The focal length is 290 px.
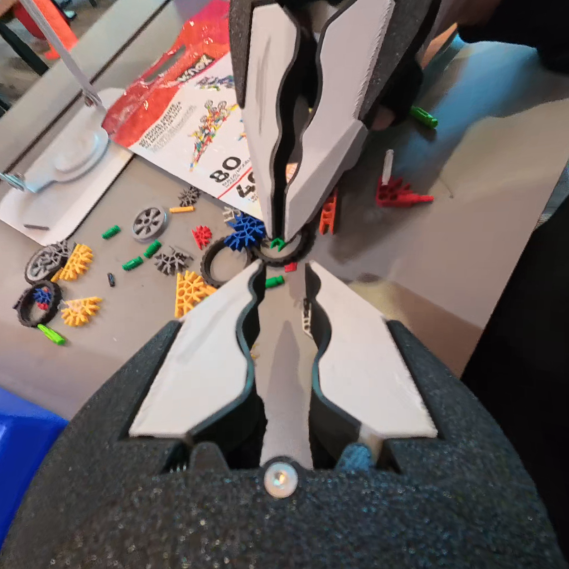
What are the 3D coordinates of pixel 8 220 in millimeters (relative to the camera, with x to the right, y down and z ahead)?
(-333, -75, 354)

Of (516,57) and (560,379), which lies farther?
(516,57)

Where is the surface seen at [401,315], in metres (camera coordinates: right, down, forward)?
(0.070, 0.019, 0.171)

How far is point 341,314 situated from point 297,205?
6.9 cm

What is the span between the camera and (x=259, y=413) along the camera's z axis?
17.1 centimetres

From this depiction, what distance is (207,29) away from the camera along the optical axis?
38.1 centimetres

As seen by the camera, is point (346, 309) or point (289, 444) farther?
point (289, 444)

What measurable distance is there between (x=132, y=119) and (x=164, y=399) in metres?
0.387

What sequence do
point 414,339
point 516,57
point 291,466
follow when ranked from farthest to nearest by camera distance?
1. point 516,57
2. point 414,339
3. point 291,466

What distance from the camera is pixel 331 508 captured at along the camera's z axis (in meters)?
0.046

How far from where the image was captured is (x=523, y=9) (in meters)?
0.174

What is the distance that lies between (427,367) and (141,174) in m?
0.335

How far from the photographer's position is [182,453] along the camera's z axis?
0.197 feet

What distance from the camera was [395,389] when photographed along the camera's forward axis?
0.071 meters

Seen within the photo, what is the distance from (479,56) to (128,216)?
33.6 cm

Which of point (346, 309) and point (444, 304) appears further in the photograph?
point (444, 304)

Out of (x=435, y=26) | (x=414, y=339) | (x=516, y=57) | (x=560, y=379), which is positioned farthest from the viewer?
(x=516, y=57)

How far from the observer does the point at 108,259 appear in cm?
27.4

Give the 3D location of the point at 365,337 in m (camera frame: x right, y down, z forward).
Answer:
(0.025, 0.017, 0.087)

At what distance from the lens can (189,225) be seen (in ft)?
0.852

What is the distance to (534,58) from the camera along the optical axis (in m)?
0.219

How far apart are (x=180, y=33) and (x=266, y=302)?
45.8cm
